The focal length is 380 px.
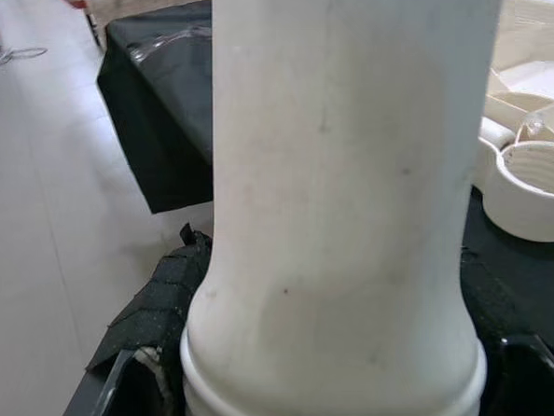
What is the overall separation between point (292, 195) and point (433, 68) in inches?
1.05

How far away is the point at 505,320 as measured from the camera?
0.06 meters

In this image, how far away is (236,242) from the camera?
2.42 inches

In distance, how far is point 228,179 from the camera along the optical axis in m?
0.06

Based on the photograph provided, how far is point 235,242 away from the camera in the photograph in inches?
2.42

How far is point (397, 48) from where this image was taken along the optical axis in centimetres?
5.2

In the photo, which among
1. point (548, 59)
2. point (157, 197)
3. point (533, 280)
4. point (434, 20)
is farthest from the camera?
point (157, 197)

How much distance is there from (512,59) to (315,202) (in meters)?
0.43

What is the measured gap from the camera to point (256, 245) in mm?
61

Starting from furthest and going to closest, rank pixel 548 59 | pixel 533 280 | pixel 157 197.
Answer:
pixel 157 197 → pixel 548 59 → pixel 533 280

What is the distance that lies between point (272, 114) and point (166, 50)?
535 mm

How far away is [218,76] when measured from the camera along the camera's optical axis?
61mm

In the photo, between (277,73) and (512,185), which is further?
(512,185)

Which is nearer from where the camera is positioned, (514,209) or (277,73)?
(277,73)

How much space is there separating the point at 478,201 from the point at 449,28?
242mm

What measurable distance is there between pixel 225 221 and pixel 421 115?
0.112ft

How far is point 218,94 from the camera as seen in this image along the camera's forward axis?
0.202 ft

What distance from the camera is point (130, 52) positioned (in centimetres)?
55.7

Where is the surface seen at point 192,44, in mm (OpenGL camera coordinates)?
(-119, 231, -536)

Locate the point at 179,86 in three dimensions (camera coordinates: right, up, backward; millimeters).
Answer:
(-113, 141, -442)

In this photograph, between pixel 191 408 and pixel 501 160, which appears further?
pixel 501 160

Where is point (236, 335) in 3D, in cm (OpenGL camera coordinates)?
(-0.6, -1.9, -5.8)

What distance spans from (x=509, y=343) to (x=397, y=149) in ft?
0.12
